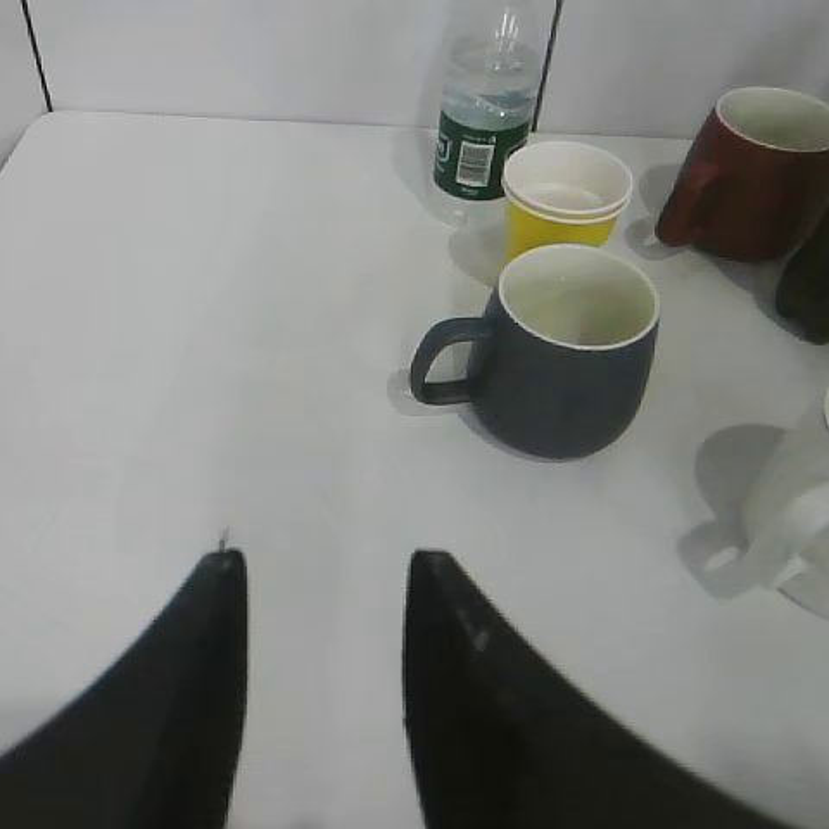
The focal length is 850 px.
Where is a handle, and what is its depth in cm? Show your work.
Location: (681, 216)
Edges: (674, 245), (701, 163)
Span in pixels = √((701 − 674)² + (245 − 163)²) = 86 px
Real span ≈ 5.2 cm
Distance = focal length × real span / span in pixels = 850 × 5.2 / 86 = 51.4 cm
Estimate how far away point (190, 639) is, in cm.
9.1
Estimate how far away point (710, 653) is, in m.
0.358
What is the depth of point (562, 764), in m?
0.070
